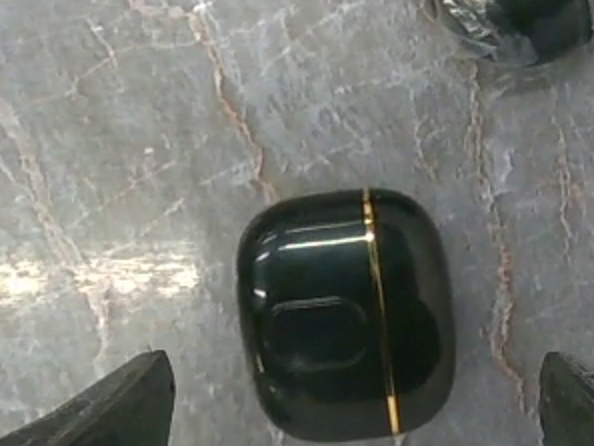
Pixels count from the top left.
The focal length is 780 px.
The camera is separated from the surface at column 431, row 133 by 17 centimeters.
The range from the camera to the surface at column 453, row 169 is 17 centimeters.
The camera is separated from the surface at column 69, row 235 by 18 centimeters.
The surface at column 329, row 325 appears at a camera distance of 15 centimeters.
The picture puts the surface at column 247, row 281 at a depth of 16 centimeters.
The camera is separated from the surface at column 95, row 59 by 18 centimeters.
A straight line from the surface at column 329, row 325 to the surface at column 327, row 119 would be 5 centimeters long.
